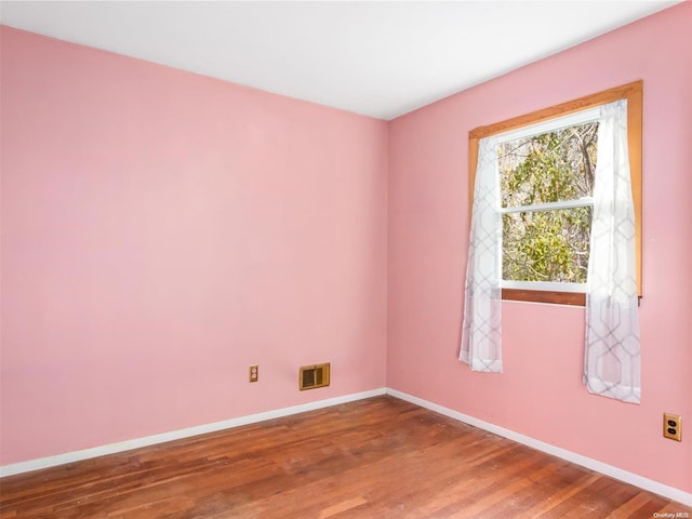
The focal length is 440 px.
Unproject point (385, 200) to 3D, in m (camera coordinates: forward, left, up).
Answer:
(4.03, -0.36, 0.53)

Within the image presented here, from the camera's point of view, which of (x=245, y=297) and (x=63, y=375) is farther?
(x=245, y=297)

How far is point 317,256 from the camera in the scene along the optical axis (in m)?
3.60

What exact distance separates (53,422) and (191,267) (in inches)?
46.3

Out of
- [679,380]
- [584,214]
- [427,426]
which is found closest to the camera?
[679,380]

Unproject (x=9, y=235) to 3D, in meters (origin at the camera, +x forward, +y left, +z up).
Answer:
(2.42, 1.84, 0.13)

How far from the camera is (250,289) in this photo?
326 centimetres

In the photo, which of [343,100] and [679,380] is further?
[343,100]

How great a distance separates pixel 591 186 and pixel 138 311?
9.45 feet

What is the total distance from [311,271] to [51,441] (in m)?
1.99

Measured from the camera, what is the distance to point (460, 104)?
3355 millimetres

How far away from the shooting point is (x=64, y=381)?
2.57m

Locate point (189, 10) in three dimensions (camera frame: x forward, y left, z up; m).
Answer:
(2.27, 0.80, 1.27)

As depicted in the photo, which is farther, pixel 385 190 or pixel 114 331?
pixel 385 190

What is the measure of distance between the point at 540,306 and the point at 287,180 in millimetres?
2012

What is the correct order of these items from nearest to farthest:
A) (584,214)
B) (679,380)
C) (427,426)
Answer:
1. (679,380)
2. (584,214)
3. (427,426)

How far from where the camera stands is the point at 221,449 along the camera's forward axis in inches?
110

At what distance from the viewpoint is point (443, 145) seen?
3492 mm

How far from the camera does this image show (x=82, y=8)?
7.37 feet

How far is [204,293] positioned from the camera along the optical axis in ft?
10.0

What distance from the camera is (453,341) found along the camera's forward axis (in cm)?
340

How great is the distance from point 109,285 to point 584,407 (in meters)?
2.91

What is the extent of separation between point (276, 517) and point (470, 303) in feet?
6.19
